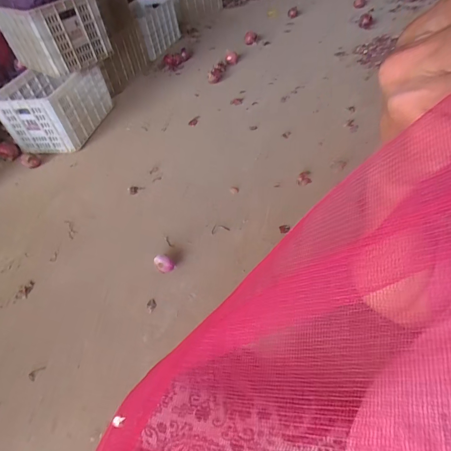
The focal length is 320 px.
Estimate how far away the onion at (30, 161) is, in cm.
153.1
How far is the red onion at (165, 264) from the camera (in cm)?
102.7
